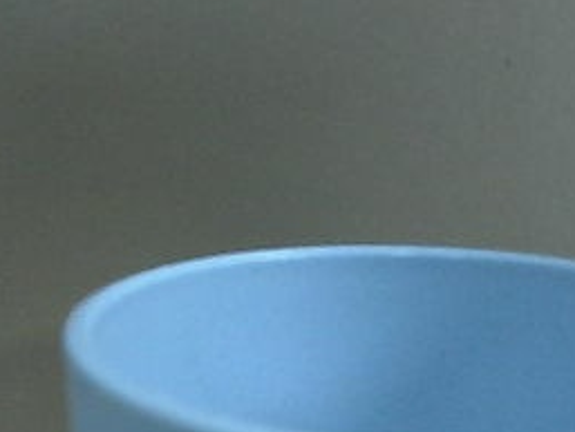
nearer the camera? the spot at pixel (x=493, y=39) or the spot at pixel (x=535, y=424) the spot at pixel (x=535, y=424)
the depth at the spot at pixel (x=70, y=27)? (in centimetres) 18.7 cm
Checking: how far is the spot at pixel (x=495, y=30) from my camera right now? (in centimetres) 19.7 cm
